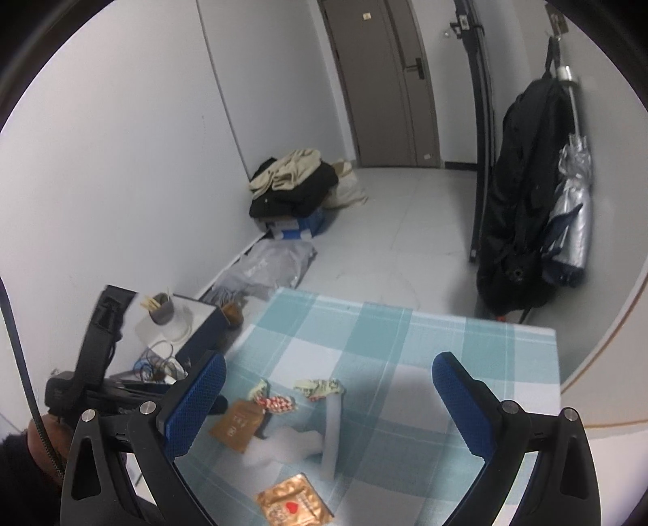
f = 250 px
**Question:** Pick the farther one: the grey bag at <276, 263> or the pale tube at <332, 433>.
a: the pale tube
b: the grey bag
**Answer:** b

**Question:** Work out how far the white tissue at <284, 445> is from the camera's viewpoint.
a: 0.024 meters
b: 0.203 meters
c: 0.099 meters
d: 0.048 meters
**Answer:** b

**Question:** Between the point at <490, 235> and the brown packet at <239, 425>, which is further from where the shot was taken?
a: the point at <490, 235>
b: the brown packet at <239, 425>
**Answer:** a

